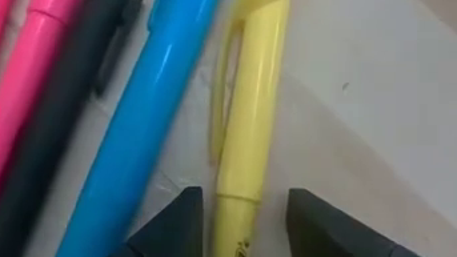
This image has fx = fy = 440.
Moving the black pen at [64, 91] which way, left or right, would make it less off-centre in the picture?
Answer: right
Would a person facing the camera see the yellow highlighter at [244, 119] to the left of the blue pen at [157, 77]?
Answer: yes
To stop the black pen at [64, 91] from being pushed sideways into the blue pen at [157, 77], which side of the black pen at [64, 91] should a stopper go on, right or left, as the camera sees it?
Answer: right
